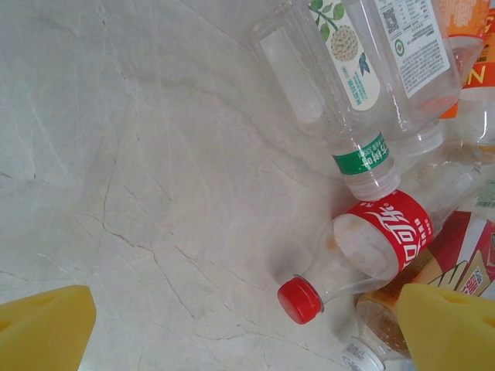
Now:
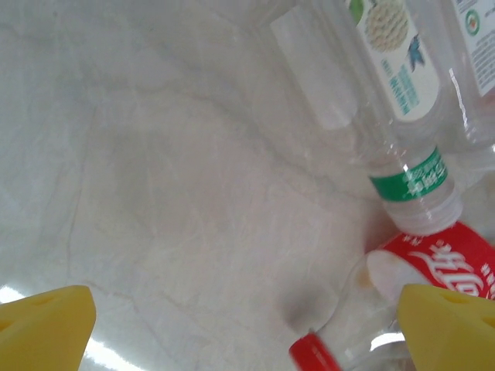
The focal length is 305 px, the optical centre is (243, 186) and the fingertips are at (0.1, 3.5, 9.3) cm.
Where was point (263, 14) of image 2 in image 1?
[257, 33]
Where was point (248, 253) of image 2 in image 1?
[243, 217]
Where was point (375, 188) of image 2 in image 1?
[337, 164]
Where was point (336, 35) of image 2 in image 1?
[312, 48]
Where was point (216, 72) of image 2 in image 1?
[221, 74]
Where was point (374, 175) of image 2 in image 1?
[337, 154]
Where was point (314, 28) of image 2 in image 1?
[298, 42]
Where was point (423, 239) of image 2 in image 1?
[374, 203]
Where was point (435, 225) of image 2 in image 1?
[382, 191]
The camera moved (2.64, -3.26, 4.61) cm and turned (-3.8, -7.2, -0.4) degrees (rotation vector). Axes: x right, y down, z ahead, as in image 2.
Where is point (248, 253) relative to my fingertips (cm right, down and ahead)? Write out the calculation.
Match in image 1: (243, 217)
Lens distortion: small
Corrected for the turn = (243, 217) rotated by (3.8, 7.2, 0.4) degrees = (281, 197)
Parallax in y = 197 - 253 = -56 px
Pixels from centre = 197 - 186 = 11 px
Depth = (focal length * move down - pixels from centre * move ahead) / parallax = (305 * (-3.26) - 11 * 4.61) / (-56) = (-994.3 - 50.71) / (-56) = -1045.01 / (-56) = 18.7 cm
Right of the camera = (x - centre x) * depth / focal length = (248 - 243) * 18.7 / 305 = 0.3 cm
Down from the camera = (y - centre y) * depth / focal length = (253 - 186) * 18.7 / 305 = 4.1 cm
From the fingertips = (right, down, depth) - fingertips = (0.3, 4.1, 18.7) - (0.1, 3.5, 9.3) = (0.2, 0.6, 9.4) cm
Between the fingers? no
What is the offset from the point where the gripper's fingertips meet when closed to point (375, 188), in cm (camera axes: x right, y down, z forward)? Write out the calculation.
Match in image 1: (337, 164)
Lens distortion: small
Corrected for the turn = (337, 164) rotated by (3.8, 7.2, 0.4) degrees = (382, 143)
Parallax in y = 143 - 188 = -45 px
Pixels from centre = 143 - 186 = -43 px
Depth = (focal length * move down - pixels from centre * move ahead) / parallax = (305 * (-3.26) - (-43) * 4.61) / (-45) = (-994.3 - (-198.23)) / (-45) = -796.07 / (-45) = 17.7 cm
Right of the camera = (x - centre x) * depth / focal length = (375 - 243) * 17.7 / 305 = 7.7 cm
Down from the camera = (y - centre y) * depth / focal length = (188 - 186) * 17.7 / 305 = 0.1 cm
From the fingertips = (right, down, depth) - fingertips = (7.7, 0.1, 17.7) - (0.1, 3.5, 9.3) = (7.6, -3.4, 8.4) cm
Between the fingers? no
